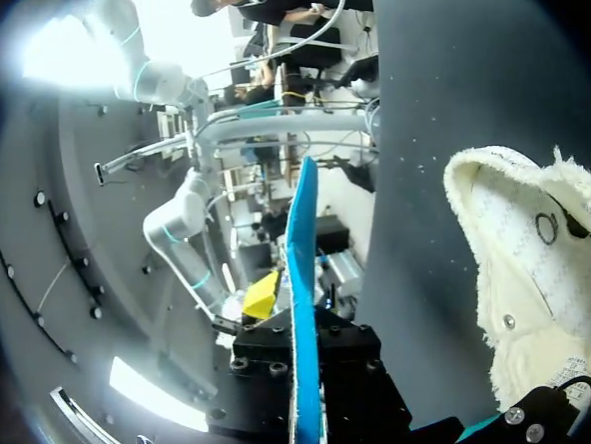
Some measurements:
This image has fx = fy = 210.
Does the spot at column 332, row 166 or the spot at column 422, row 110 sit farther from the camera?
spot at column 332, row 166

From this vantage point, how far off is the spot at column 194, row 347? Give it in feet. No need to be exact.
11

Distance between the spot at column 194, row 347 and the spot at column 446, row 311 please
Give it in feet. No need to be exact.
15

